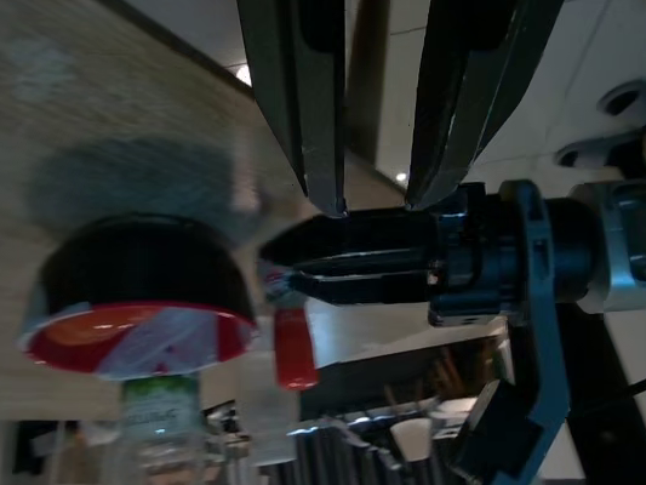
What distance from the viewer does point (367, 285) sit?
0.241 meters

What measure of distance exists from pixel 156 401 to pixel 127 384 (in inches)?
1.15

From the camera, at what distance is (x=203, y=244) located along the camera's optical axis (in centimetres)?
24.8

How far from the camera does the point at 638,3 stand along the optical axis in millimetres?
1084

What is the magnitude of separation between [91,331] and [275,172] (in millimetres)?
168

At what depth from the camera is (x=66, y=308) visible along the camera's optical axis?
0.740 ft

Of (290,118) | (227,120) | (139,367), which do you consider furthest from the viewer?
(139,367)

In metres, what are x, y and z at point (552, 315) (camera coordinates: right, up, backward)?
(0.093, -0.030, -0.193)

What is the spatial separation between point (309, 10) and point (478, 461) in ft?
0.580

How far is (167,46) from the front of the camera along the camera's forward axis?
0.508ft

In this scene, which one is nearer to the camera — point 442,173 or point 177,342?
point 442,173

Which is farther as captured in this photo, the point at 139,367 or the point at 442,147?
the point at 139,367

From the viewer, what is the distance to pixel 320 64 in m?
0.069

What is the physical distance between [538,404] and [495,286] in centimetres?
5.0

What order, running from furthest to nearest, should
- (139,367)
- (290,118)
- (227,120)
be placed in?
(139,367)
(227,120)
(290,118)

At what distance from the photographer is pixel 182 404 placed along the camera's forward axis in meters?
0.370

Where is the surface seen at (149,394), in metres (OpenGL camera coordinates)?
(-0.134, -0.118, -0.368)

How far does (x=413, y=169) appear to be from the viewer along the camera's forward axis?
10.1 centimetres

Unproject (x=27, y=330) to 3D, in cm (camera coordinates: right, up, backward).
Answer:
(-14.6, -4.3, -23.6)

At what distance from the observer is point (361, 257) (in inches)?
7.56

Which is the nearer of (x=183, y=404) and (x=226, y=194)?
(x=226, y=194)

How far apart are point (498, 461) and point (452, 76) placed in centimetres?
16.2

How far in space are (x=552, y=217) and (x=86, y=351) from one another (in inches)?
11.09
